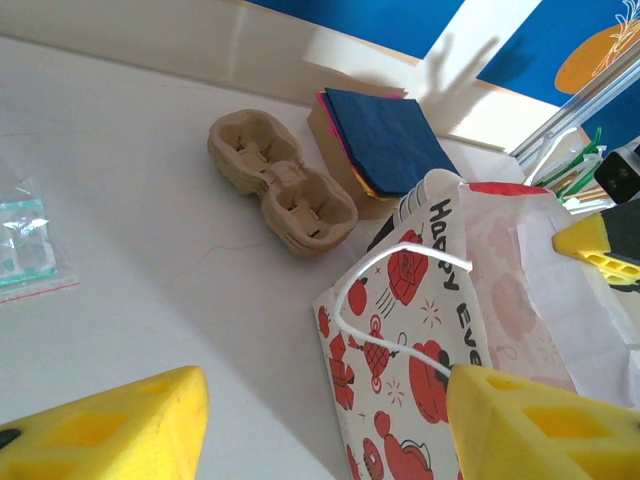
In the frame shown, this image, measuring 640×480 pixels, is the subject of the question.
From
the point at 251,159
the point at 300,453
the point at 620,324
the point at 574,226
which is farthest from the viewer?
the point at 251,159

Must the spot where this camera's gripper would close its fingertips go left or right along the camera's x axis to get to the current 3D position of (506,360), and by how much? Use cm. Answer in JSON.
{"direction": "right", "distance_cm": 11.0}

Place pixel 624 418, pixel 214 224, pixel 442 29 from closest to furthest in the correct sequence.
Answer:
pixel 624 418 < pixel 214 224 < pixel 442 29

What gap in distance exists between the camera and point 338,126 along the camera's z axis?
0.580 metres

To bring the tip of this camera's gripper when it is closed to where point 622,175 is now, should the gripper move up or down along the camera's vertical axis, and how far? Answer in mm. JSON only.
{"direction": "up", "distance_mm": 91}

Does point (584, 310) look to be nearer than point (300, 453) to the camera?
Yes

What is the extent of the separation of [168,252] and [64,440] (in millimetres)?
401

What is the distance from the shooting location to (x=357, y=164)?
558 mm

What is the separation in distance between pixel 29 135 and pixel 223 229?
24.3cm

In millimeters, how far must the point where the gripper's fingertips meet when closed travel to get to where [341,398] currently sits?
331

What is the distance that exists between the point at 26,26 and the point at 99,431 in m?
0.657

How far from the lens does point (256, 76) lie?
64.9 centimetres

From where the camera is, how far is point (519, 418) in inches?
2.58

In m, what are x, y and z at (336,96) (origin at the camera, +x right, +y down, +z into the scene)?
(0.024, -0.220, 0.603)

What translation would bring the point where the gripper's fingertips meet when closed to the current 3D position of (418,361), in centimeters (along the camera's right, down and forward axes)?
(6.8, 5.1, 18.4)

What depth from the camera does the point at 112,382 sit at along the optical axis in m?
0.356

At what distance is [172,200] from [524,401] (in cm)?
47.0

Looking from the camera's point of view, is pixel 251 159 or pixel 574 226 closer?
pixel 574 226

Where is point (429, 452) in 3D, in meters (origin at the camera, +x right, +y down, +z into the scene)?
(0.075, 0.146, 0.267)

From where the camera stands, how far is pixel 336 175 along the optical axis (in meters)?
0.599

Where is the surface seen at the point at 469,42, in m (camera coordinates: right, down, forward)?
(0.254, -0.336, 0.665)

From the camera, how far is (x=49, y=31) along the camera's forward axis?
53.3 cm

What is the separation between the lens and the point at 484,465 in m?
0.074

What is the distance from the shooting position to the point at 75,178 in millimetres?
444

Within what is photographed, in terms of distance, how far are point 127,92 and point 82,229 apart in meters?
0.230

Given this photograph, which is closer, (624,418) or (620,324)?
(624,418)

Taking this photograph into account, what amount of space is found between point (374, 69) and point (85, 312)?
0.572 meters
